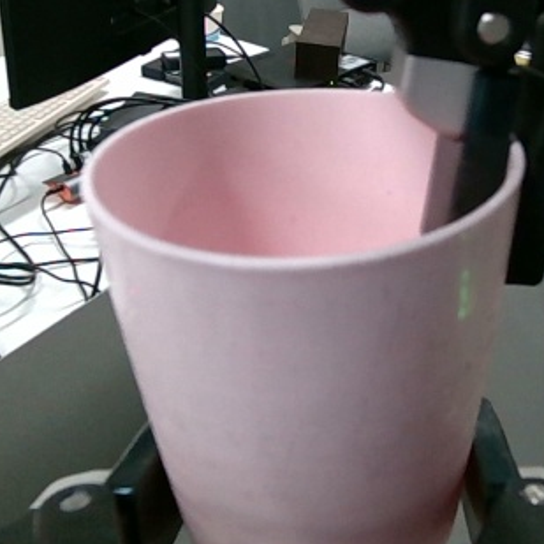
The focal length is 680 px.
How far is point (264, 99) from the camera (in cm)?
13.9
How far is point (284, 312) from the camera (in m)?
0.084
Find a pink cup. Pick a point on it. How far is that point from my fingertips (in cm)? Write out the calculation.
Where the fingertips would meet: pixel (329, 460), depth ≈ 16.4 cm
Pink cup: pixel (308, 337), depth ≈ 8.6 cm
Forward = object depth - fingertip depth = 8.6 - 16.4 = -7.8 cm
Right of the fingertips ≈ 0.2 cm
Down from the fingertips ≈ -4.5 cm
Straight-line distance = √(forward² + right² + down²) = √((-7.8)² + 0.2² + (-4.5)²) = 9.0 cm
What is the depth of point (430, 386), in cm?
9.9
